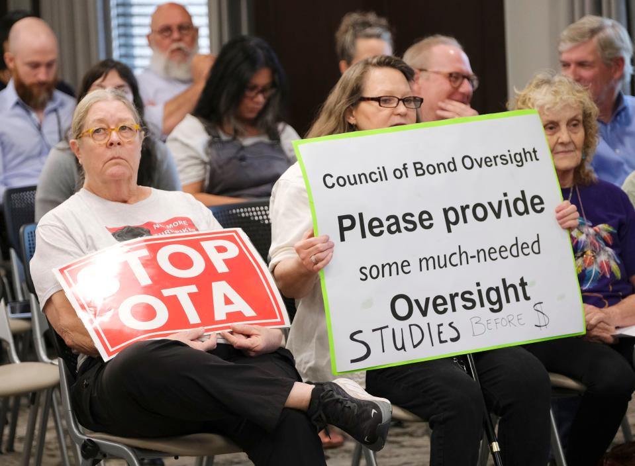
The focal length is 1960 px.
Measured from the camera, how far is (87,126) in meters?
5.79

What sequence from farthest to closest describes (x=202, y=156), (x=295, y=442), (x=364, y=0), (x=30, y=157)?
(x=364, y=0)
(x=30, y=157)
(x=202, y=156)
(x=295, y=442)

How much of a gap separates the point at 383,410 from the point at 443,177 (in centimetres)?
83

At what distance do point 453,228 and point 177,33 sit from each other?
7.11m

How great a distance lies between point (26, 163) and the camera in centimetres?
1053

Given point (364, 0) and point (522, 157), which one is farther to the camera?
point (364, 0)

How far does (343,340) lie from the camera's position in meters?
5.09

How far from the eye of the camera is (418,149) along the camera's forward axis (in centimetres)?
537

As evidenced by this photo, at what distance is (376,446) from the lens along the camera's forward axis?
4918 millimetres

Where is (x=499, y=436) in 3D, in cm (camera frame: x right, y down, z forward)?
(50, 56, 541)

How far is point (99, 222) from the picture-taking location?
5.61 m

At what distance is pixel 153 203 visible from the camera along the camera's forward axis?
19.3 feet

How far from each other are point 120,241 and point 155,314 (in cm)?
54

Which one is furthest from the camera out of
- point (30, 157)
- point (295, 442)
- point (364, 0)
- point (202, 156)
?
point (364, 0)

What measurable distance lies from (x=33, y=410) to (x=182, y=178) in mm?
2329

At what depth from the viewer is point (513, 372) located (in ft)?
17.7

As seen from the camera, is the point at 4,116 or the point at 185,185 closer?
the point at 185,185

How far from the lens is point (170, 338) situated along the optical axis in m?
4.89

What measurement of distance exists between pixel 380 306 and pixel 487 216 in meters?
0.48

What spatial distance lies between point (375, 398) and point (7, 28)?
6738mm

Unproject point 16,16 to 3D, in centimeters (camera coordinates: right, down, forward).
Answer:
(-173, -124, 1127)

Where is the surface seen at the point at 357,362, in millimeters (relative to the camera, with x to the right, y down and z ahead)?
(104, 338, 5105)

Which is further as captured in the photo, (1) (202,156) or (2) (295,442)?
(1) (202,156)
